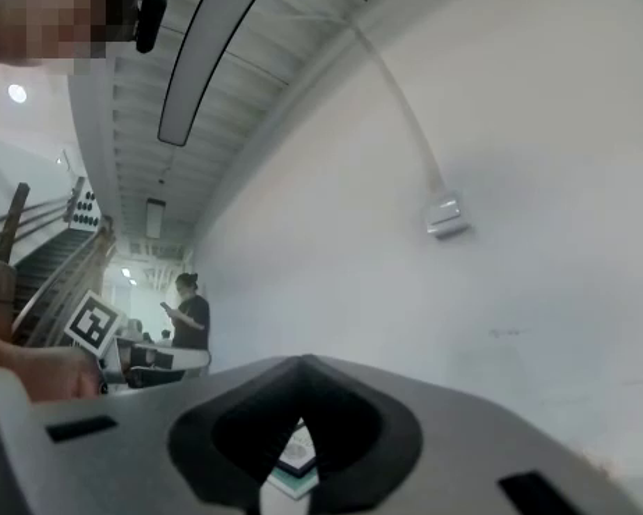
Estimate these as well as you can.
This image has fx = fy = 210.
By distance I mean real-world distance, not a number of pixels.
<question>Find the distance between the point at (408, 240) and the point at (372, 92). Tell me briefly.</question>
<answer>57.1 centimetres</answer>
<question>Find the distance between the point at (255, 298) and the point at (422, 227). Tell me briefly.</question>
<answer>93.1 centimetres</answer>
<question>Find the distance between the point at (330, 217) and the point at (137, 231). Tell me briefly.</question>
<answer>412.6 centimetres</answer>
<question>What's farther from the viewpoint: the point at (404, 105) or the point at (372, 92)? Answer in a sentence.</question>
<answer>The point at (372, 92) is more distant.</answer>
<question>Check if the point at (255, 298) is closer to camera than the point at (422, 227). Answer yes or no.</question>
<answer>no</answer>
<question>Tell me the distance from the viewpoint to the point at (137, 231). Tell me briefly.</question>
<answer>302.0 centimetres from the camera.</answer>
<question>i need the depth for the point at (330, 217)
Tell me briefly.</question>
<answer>Maybe 75.2 centimetres.</answer>
